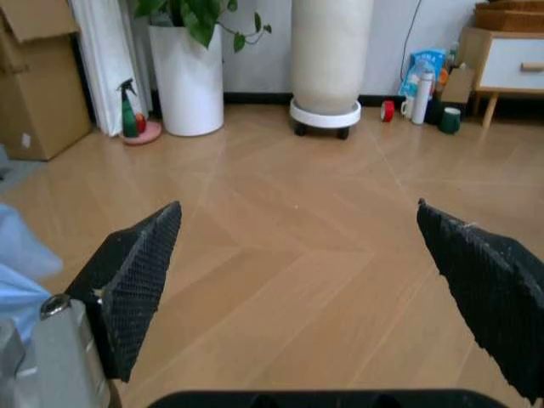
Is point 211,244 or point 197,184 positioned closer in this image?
point 211,244

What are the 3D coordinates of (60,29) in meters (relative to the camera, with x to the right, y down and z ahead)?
(-0.978, -0.615, 1.263)

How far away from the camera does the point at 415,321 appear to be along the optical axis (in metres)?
0.684

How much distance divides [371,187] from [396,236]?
0.866ft

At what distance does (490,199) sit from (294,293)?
2.934ft

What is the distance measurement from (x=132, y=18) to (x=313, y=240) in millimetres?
1358

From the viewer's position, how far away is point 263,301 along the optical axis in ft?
2.396

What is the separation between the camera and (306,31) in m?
1.337

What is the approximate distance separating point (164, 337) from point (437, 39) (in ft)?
6.622

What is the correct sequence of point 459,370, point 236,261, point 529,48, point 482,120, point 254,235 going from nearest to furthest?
point 459,370
point 236,261
point 254,235
point 529,48
point 482,120

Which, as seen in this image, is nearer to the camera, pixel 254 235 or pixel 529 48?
pixel 254 235

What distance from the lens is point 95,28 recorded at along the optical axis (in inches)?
52.73

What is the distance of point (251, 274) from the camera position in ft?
2.615

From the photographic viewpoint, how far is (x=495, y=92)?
5.050 ft

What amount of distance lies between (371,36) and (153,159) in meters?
1.461

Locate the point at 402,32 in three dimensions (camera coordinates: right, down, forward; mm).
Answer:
(850, -834, 1756)

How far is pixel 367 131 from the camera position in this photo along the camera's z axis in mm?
1605

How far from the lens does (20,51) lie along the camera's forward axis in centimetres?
114.5

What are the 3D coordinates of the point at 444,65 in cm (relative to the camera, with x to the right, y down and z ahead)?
(109.3, -66.2, 171.3)

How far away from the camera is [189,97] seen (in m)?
1.459

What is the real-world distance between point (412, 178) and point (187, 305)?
3.325 feet

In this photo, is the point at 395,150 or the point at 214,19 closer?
the point at 214,19

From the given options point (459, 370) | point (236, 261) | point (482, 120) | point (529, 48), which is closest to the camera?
point (459, 370)
